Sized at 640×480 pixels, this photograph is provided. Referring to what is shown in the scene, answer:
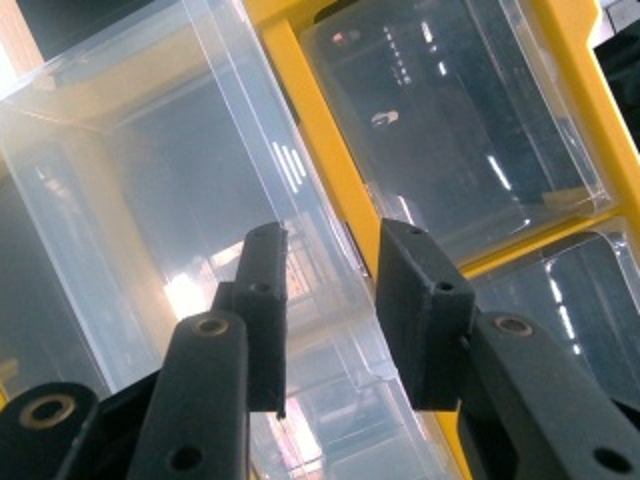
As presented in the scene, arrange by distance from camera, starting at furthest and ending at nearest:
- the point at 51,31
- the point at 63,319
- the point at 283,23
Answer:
the point at 51,31
the point at 63,319
the point at 283,23

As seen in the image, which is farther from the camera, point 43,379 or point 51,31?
point 51,31

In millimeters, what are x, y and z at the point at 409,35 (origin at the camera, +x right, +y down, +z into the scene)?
(35, -82, 176)

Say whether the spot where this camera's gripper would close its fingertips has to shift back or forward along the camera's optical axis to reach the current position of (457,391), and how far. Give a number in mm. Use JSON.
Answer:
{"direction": "back", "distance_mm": 36}

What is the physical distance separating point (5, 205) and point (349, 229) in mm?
154

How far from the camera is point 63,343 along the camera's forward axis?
0.621ft

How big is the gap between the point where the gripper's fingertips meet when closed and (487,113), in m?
0.106

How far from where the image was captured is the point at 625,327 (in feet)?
0.579

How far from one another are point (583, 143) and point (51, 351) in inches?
9.34

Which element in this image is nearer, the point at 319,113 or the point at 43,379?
the point at 319,113

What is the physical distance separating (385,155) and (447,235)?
41 millimetres

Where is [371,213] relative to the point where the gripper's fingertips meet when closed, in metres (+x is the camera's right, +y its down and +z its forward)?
(0.018, -0.017, 0.059)

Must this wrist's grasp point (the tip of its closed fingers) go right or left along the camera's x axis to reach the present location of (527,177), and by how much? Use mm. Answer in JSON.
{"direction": "right", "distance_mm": 79}

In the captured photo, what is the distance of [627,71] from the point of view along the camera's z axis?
1.408 m

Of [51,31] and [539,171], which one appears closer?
[539,171]

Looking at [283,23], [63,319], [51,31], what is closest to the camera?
[283,23]

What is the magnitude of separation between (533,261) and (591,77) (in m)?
0.071

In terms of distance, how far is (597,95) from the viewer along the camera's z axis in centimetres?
16.3

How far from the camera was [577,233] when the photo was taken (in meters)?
0.174

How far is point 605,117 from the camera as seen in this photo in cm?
16.4

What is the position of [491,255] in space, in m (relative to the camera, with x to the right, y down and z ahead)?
(0.069, 0.006, 0.180)

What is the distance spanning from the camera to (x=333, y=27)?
0.176m

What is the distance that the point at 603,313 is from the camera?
0.177 metres

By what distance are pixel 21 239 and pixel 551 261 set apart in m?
0.226

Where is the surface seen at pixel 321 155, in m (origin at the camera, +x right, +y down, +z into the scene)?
(0.000, -0.033, 0.171)

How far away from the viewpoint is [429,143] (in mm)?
179

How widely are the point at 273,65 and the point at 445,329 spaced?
5.31 inches
